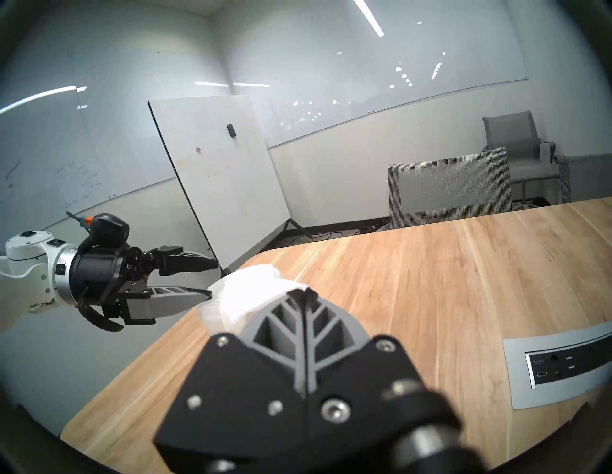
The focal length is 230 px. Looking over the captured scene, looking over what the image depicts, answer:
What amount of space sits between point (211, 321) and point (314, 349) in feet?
0.596

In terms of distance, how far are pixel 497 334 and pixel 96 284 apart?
1.803ft

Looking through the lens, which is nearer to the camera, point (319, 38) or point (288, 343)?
point (288, 343)

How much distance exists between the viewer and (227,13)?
88.65 inches

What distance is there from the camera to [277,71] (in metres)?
2.346

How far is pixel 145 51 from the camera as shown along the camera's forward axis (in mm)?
1692

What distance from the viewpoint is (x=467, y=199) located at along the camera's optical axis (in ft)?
2.592

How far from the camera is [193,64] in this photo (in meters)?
2.155

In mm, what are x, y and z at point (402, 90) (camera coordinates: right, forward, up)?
(905, 1958, 1280)

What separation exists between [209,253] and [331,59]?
2.181m

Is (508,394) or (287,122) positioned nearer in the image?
(508,394)

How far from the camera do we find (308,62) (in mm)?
2188

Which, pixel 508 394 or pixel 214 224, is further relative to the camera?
pixel 214 224

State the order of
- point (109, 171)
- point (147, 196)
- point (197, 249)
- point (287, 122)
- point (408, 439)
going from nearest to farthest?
point (408, 439) < point (109, 171) < point (147, 196) < point (197, 249) < point (287, 122)

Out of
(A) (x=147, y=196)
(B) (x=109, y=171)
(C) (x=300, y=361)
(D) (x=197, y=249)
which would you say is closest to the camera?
(C) (x=300, y=361)

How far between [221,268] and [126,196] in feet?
3.026

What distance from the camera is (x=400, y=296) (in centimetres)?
47.4

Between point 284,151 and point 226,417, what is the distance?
2.842m

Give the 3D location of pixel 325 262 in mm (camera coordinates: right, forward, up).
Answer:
(71, 717, -96)

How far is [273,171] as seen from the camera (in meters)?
2.715

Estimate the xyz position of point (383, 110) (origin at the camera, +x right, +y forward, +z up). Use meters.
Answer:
(0.766, 2.099, 1.151)

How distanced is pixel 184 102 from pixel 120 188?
854 mm

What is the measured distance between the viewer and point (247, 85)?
8.364ft
